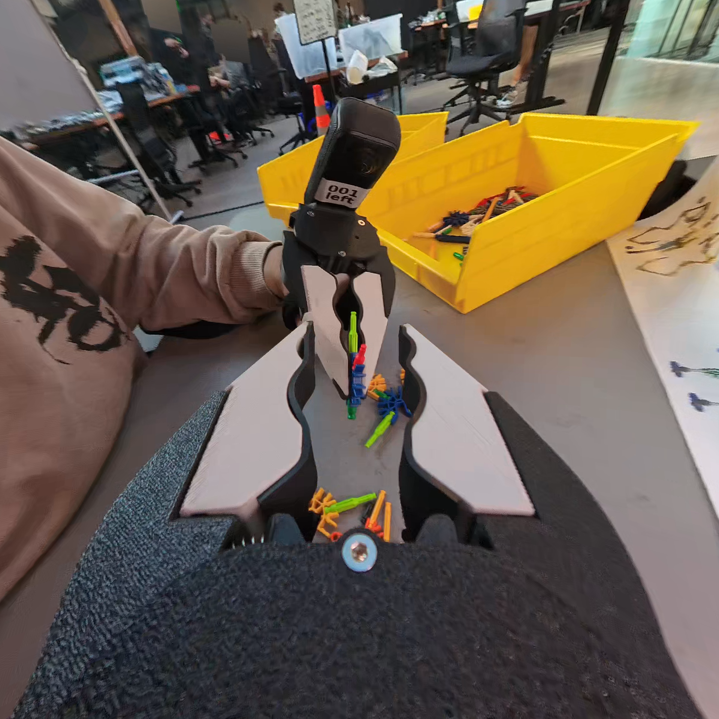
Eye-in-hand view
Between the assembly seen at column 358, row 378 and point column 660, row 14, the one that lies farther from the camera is point column 660, row 14.
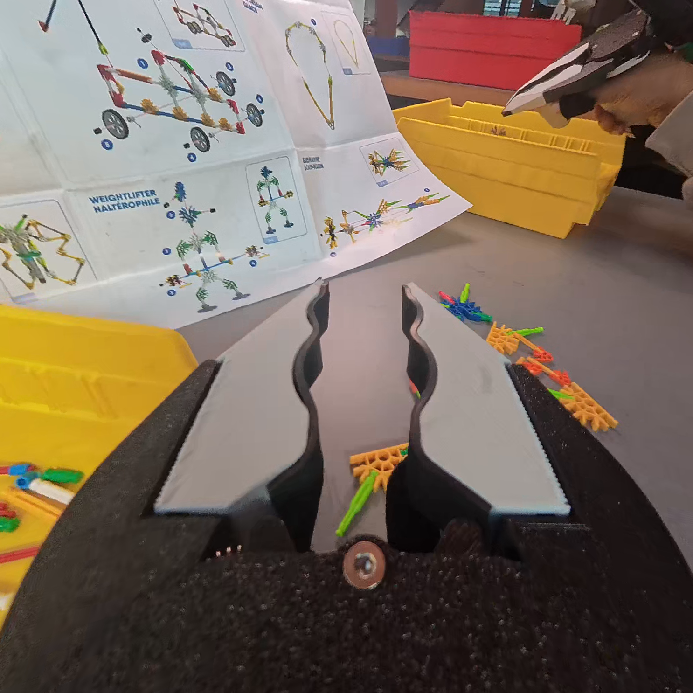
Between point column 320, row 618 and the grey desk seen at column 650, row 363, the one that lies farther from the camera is the grey desk seen at column 650, row 363.
